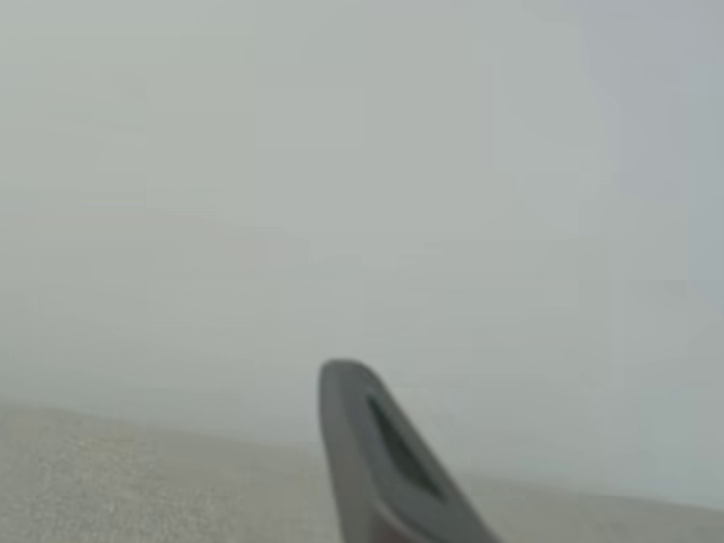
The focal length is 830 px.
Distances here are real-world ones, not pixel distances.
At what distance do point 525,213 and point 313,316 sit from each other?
151 mm

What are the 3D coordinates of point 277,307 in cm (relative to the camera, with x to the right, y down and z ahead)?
(-5.9, 2.5, 58.7)

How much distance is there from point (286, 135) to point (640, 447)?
330 mm

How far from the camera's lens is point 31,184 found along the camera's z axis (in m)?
0.551

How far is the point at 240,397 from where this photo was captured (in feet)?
1.995

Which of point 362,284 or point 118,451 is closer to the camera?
point 118,451

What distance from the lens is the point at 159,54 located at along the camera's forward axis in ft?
1.738

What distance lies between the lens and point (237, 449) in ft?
1.487

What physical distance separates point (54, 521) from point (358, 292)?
0.966 ft

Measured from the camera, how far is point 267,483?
0.416m

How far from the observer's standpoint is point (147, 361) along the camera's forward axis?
59.7cm

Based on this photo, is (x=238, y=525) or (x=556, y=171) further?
(x=556, y=171)

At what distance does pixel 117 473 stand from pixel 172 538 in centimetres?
6.1

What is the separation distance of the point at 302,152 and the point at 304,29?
0.248 ft

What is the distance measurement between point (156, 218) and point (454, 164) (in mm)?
197

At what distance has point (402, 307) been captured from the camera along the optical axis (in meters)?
0.591

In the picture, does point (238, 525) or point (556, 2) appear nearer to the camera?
point (238, 525)

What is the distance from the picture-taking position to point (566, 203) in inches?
22.57

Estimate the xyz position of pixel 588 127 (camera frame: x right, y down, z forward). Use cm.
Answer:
(13.1, -8.6, 55.9)

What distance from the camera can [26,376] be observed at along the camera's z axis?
597 mm

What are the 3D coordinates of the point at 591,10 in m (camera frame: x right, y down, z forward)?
(0.127, -0.150, 0.538)
